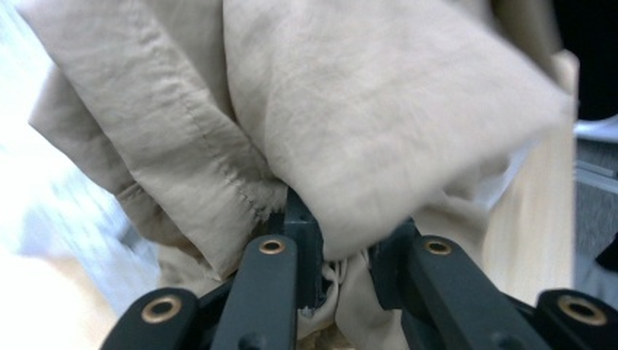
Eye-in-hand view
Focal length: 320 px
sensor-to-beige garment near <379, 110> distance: 0.079 m
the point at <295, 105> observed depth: 0.080 m
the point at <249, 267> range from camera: 0.063 m
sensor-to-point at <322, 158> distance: 0.079 m
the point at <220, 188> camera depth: 0.090 m
